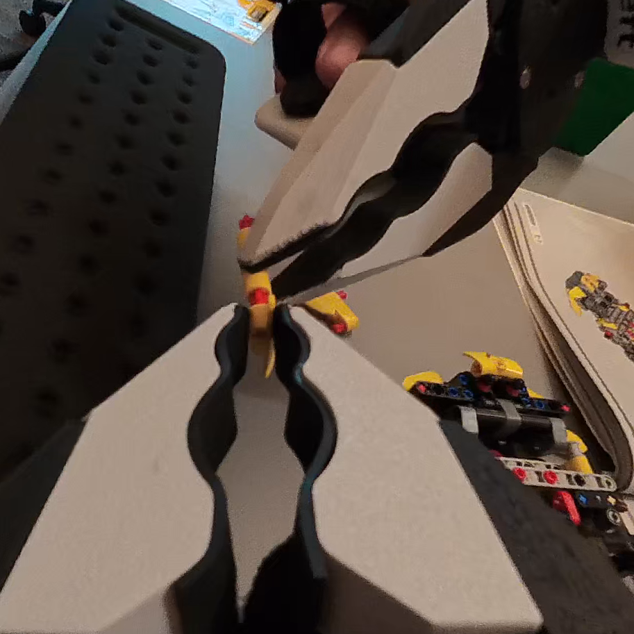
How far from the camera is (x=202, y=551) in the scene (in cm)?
6.9

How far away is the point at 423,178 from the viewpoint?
19.6 centimetres

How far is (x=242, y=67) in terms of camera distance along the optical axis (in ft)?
1.399

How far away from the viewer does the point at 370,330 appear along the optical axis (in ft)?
0.964

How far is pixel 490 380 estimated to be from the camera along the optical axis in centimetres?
25.8

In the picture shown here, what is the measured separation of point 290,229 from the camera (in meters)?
0.154

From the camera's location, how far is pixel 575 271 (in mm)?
414

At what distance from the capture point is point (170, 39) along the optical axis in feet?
1.194

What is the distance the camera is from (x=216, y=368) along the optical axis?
0.350ft
